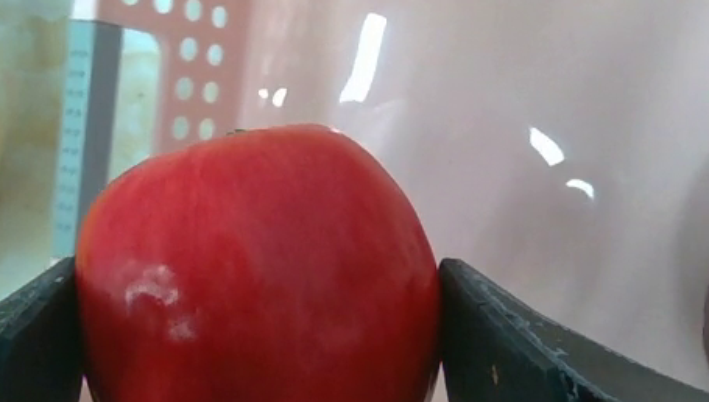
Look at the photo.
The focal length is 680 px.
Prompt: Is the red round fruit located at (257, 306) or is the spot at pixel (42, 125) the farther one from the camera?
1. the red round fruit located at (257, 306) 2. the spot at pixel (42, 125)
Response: 2. the spot at pixel (42, 125)

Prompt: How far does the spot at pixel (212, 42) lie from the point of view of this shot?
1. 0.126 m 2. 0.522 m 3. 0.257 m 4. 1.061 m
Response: 3. 0.257 m

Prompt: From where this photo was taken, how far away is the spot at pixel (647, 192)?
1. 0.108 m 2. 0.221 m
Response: 2. 0.221 m

